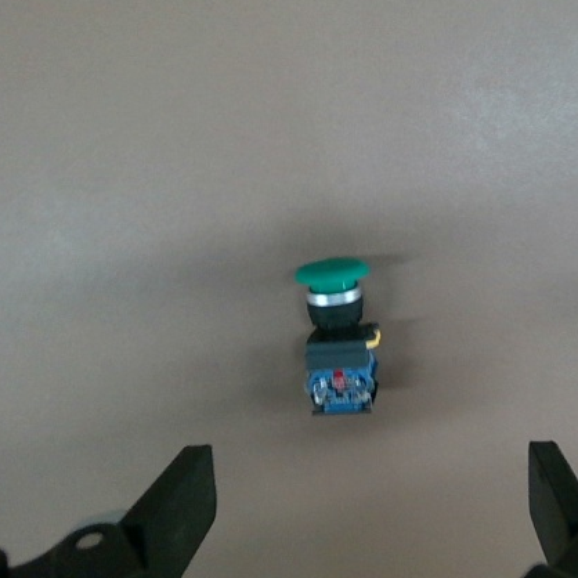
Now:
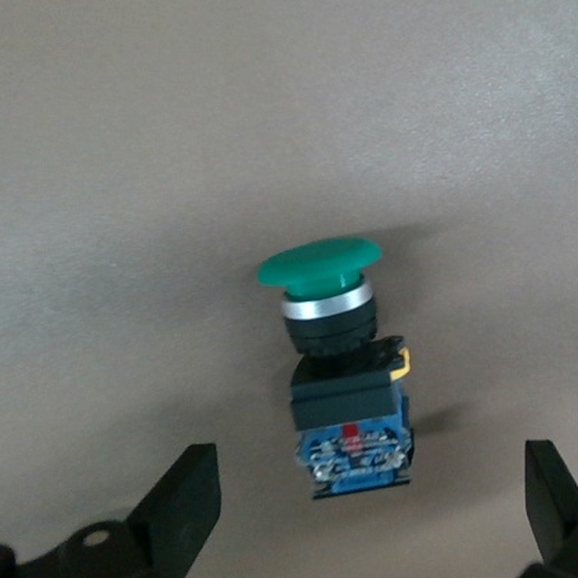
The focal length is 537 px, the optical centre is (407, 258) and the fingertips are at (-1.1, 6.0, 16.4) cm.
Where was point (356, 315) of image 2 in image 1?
[350, 307]
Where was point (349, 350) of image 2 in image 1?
[343, 326]
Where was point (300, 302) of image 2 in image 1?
[317, 294]
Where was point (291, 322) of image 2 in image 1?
[310, 306]
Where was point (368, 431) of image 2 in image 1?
[349, 376]
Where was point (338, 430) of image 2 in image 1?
[331, 373]
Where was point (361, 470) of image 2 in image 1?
[343, 401]
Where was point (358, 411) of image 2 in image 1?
[345, 363]
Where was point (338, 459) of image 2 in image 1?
[329, 391]
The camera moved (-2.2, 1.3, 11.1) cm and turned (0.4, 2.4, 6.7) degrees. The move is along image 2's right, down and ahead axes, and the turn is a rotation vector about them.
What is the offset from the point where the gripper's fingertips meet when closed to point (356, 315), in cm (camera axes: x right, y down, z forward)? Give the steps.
Same point in image 1: (350, 307)
Lens distortion: small, but the parallax is too slight for a reliable depth
Depth by eye ≈ 16.9 cm
Right of the camera = (x - centre x) × depth / focal length = (356 - 407) × 16.9 / 537 = -1.6 cm
Down from the camera = (y - centre y) × depth / focal length = (315 - 258) × 16.9 / 537 = 1.8 cm
From the fingertips = (right, down, depth) - fingertips = (-1.6, 1.8, 16.9) - (-1.1, 6.0, 16.4) = (-0.5, -4.2, 0.5) cm
Between the fingers? no
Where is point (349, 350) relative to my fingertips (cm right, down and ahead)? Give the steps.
Same point in image 1: (343, 326)
Lens distortion: small, but the parallax is too slight for a reliable depth
Depth by eye ≈ 17.3 cm
Right of the camera = (x - centre x) × depth / focal length = (349 - 407) × 17.3 / 537 = -1.9 cm
Down from the camera = (y - centre y) × depth / focal length = (350 - 258) × 17.3 / 537 = 3.0 cm
From the fingertips = (right, down, depth) - fingertips = (-1.9, 3.0, 17.3) - (-1.1, 6.0, 16.4) = (-0.8, -3.0, 0.9) cm
Between the fingers? no
